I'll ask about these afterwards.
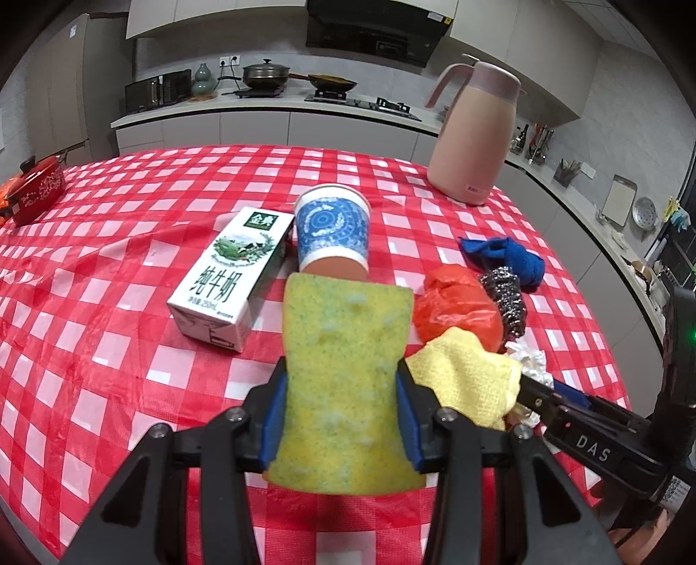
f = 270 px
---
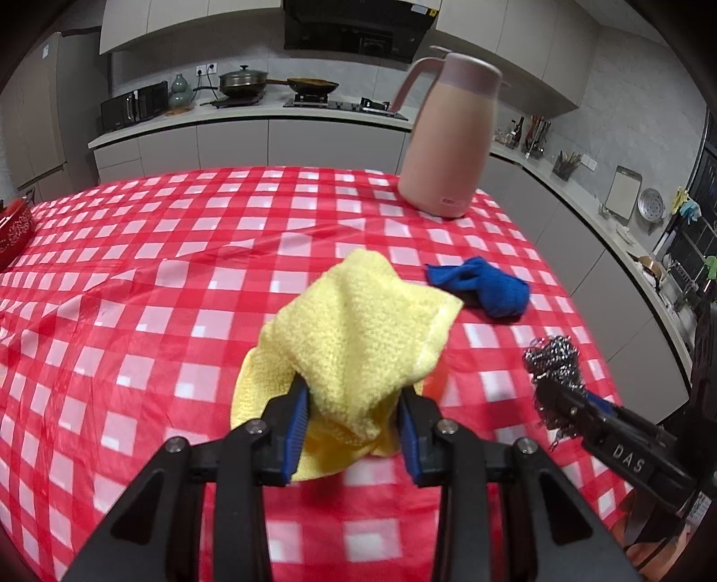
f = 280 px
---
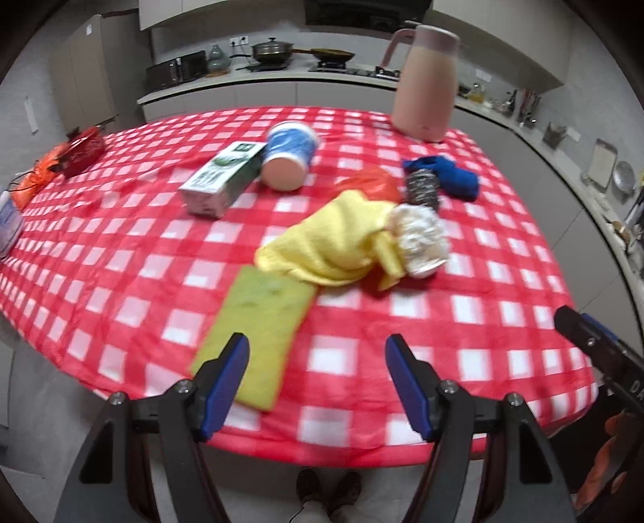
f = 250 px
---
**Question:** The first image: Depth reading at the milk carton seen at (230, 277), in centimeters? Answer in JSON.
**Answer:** {"answer_cm": 17.1}

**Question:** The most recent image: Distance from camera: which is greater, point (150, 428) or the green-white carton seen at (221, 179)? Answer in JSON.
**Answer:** {"answer": "green-white carton seen at (221, 179)"}

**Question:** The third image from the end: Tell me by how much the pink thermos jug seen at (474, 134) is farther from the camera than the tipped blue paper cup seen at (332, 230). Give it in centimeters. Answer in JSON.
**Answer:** {"answer_cm": 12.8}

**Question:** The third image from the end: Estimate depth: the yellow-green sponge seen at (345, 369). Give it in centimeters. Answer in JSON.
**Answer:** {"answer_cm": 10.3}

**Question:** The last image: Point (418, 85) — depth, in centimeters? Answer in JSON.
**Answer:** {"answer_cm": 33.5}

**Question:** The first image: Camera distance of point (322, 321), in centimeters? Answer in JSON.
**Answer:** {"answer_cm": 11.2}

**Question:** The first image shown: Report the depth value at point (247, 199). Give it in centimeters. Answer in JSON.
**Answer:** {"answer_cm": 31.0}

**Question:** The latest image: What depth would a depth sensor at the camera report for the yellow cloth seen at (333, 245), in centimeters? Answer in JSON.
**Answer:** {"answer_cm": 18.8}

